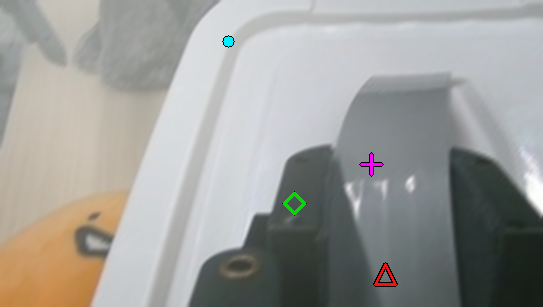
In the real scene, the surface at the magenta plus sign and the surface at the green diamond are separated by 2.3 cm, point to point.
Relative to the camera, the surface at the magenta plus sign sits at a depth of 9.4 cm.
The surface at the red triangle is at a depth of 8.3 cm.
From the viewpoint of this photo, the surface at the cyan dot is 18.6 cm away.
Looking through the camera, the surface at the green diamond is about 7.9 cm away.
